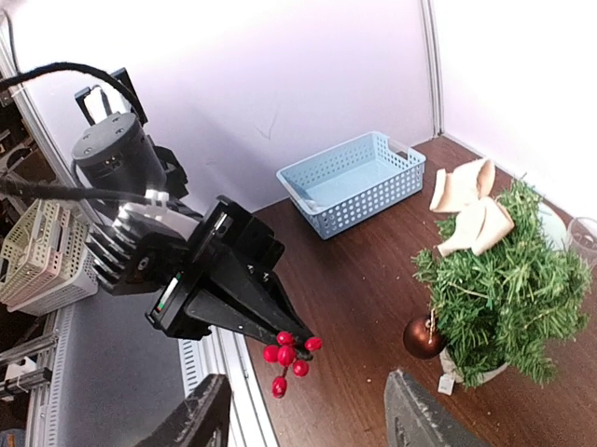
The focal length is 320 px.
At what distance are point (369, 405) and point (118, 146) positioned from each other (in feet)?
1.393

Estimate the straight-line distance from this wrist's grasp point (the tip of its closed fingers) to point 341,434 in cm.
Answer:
35.8

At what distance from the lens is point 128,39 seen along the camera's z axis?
20.51 inches

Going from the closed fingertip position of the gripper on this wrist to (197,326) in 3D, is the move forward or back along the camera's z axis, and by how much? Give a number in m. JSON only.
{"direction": "forward", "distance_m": 0.118}

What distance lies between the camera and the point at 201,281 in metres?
0.184

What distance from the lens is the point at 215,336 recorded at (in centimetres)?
53.1

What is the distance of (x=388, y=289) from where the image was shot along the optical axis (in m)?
0.527

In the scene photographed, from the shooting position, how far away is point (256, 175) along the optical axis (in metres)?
0.807

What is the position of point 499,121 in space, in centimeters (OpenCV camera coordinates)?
(49.2, -25.2, 66.2)

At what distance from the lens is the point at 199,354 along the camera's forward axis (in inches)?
20.00

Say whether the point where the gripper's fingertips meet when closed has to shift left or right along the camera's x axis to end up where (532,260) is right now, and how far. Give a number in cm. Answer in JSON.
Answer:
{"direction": "right", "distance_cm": 16.8}

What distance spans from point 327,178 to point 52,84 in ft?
2.349

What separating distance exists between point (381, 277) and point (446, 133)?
0.589 metres

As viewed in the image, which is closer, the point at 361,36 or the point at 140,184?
the point at 140,184

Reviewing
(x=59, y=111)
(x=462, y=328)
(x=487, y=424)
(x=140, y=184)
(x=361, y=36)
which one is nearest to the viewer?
(x=140, y=184)

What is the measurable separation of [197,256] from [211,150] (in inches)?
23.39

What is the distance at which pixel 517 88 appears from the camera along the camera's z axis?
56.1cm

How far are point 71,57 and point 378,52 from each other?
739mm

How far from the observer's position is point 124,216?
119 millimetres

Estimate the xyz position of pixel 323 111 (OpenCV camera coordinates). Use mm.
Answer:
(51, -282, 774)

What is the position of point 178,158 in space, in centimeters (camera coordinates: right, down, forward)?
(-29.8, -15.1, 70.9)

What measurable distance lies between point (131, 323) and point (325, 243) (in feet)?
1.510

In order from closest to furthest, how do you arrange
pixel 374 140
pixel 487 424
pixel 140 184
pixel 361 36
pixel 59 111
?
pixel 140 184 → pixel 487 424 → pixel 59 111 → pixel 361 36 → pixel 374 140

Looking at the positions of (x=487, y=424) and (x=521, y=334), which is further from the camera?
(x=487, y=424)

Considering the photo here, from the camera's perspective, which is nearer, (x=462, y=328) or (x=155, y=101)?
(x=462, y=328)

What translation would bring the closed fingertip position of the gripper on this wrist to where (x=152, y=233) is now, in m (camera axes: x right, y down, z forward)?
(-0.066, -0.050, 0.033)

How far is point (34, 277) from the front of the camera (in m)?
0.552
